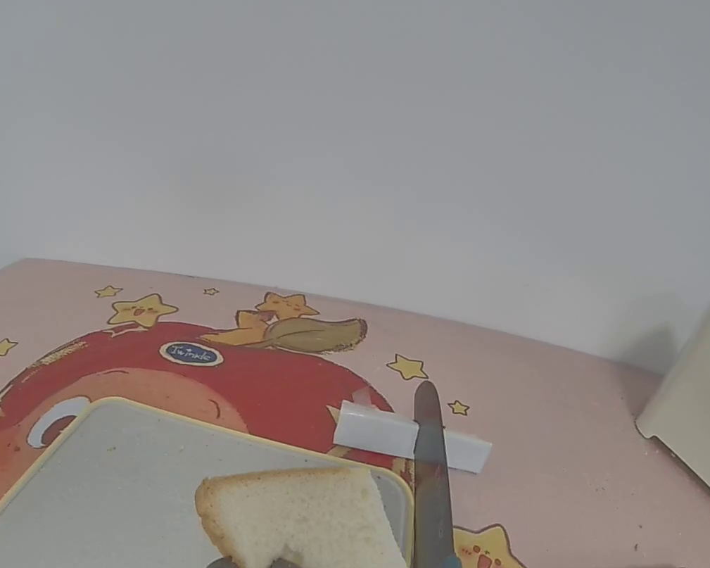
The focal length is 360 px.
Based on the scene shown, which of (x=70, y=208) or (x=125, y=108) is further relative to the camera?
(x=70, y=208)

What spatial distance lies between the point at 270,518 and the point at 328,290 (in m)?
0.42

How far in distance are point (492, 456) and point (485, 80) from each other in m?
0.37

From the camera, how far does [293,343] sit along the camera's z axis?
1.226 ft

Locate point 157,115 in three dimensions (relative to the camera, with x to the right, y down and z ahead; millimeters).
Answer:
(-232, -226, 412)

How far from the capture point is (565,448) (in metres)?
0.30

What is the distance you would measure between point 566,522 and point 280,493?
0.858ft

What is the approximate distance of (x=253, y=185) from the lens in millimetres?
443

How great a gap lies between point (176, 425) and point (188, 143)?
0.35 m

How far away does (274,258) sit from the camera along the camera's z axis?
1.560 ft

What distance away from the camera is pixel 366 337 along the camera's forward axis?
410 mm

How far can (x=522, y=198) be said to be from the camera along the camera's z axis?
1.419 ft

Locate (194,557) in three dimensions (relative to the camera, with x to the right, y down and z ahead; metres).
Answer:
(-0.082, 0.147, 0.148)

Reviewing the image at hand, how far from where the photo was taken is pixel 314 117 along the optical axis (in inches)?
16.29

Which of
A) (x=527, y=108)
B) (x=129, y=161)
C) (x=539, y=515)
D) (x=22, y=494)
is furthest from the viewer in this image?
(x=129, y=161)

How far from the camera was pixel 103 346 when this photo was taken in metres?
0.31

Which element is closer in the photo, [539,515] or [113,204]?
[539,515]
